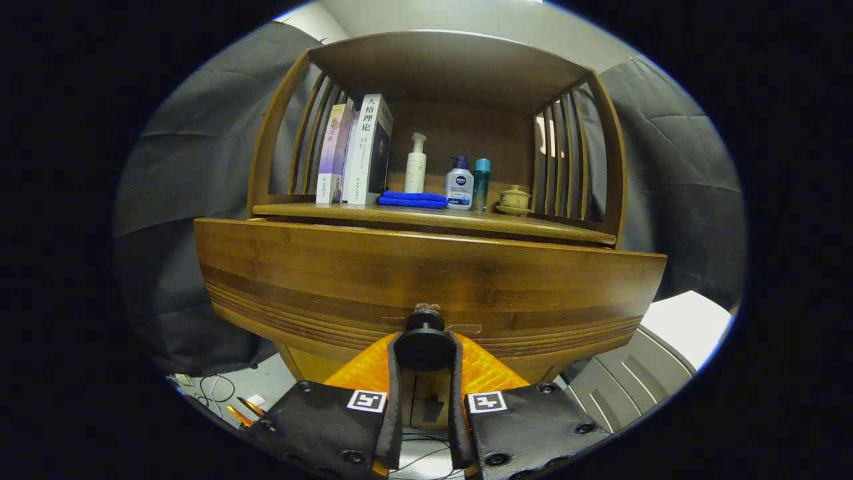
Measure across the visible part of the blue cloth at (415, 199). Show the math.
True size ≈ 13.3 cm
Edges: (379, 197), (447, 201)
Apparent size = √((447 − 379)² + (201 − 197)²) = 68 px
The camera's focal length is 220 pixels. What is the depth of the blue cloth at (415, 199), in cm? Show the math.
Depth = focal length × true size / apparent size = 220 × 13.3 / 68 = 43.0 cm
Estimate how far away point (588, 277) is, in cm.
14.4
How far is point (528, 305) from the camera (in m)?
0.150
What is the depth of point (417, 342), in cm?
11.6
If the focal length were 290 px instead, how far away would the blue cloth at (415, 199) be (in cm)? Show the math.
Depth = focal length × true size / apparent size = 290 × 13.3 / 68 = 56.7 cm
